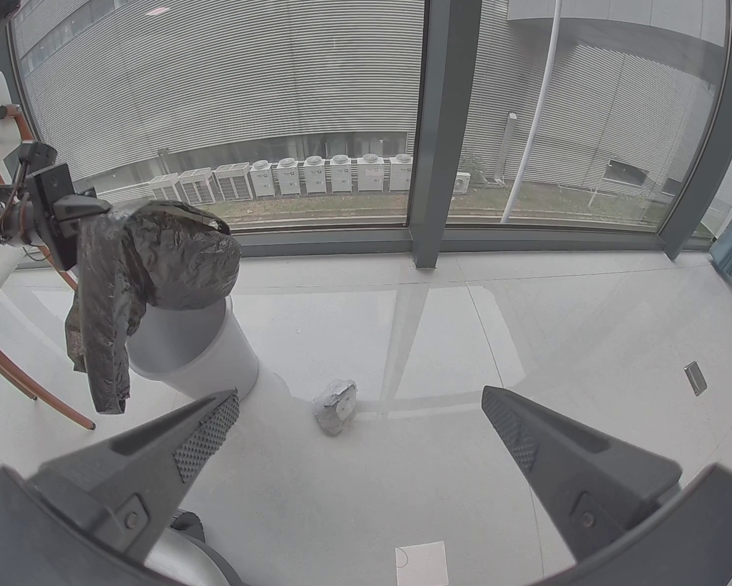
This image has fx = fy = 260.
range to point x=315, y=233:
864 mm
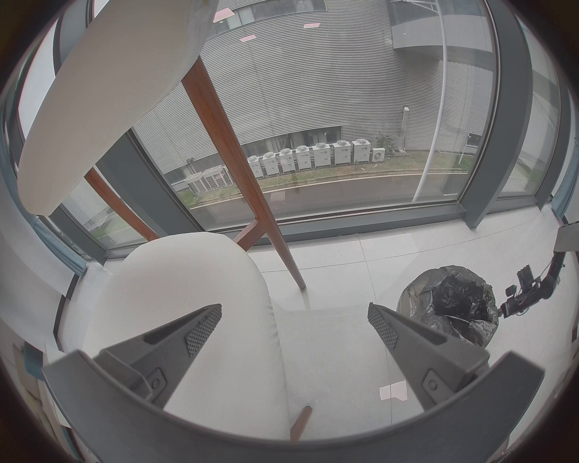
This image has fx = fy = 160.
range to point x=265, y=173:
571 mm
